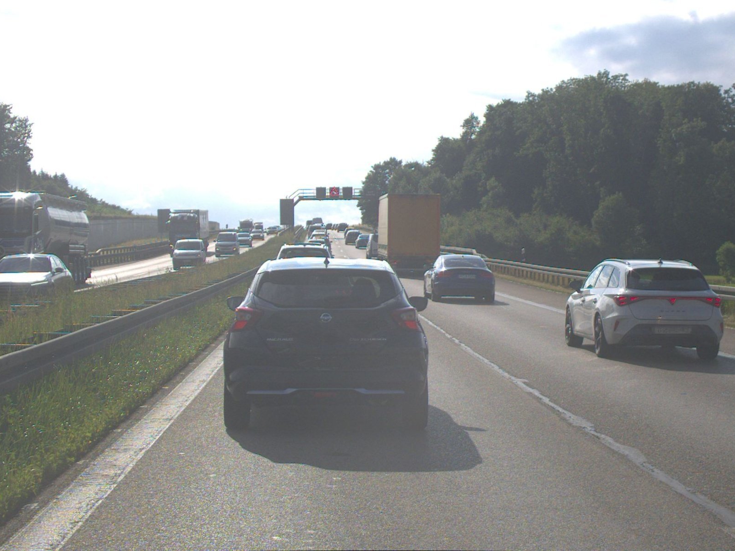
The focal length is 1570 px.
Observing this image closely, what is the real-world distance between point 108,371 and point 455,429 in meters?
3.88

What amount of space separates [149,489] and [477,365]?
11.5m

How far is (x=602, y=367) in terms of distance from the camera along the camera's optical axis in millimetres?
21309

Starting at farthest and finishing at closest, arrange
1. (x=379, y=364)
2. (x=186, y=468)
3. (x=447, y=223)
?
(x=447, y=223) > (x=379, y=364) > (x=186, y=468)

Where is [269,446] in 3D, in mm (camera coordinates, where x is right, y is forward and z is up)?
(-771, 12376, -1336)

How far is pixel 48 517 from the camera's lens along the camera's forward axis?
9.04 meters

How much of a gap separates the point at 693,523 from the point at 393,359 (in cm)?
434

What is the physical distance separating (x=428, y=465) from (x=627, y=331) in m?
11.0

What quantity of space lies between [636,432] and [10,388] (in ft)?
17.5

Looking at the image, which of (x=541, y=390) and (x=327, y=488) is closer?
(x=327, y=488)

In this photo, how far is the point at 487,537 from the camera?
8.53 metres

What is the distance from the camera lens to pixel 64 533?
8.56 metres

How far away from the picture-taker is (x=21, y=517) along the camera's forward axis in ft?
29.6

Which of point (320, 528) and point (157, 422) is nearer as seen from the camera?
point (320, 528)

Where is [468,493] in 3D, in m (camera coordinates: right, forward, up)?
(0.64, 10.01, -1.38)

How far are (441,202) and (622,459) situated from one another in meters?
64.7

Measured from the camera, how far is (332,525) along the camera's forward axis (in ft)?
28.9

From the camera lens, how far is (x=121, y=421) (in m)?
13.3

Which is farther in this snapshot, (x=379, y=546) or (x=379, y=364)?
(x=379, y=364)

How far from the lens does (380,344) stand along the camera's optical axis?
1281 centimetres

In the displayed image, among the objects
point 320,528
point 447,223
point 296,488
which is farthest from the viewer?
point 447,223

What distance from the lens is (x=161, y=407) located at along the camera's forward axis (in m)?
15.4

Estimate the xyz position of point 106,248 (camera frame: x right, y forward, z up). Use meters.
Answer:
(-12.31, 74.40, 1.28)
